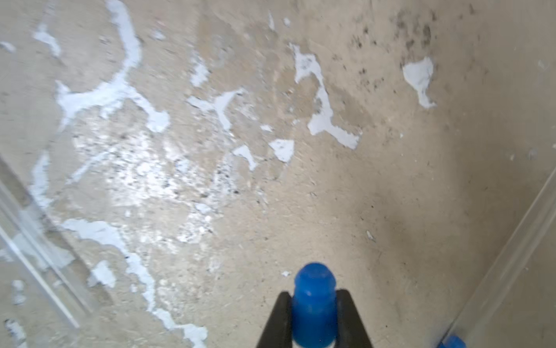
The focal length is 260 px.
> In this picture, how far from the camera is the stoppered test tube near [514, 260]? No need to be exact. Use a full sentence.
The z-distance from the camera to the stoppered test tube near [514, 260] is 0.17 m.
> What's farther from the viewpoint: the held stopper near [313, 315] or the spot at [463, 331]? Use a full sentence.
Of the two, the held stopper near [313, 315] and the spot at [463, 331], the farther is the spot at [463, 331].
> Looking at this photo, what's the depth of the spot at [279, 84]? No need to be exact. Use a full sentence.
The estimated depth of the spot at [279, 84] from the camera is 0.16 m.
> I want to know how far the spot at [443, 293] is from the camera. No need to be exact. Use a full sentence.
The spot at [443, 293] has a depth from the camera of 0.18 m.
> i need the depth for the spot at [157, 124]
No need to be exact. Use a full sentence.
Measured from the camera, the spot at [157, 124] is 0.16 m away.
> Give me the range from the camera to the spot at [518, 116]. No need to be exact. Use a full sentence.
The picture puts the spot at [518, 116] at a depth of 0.16 m.
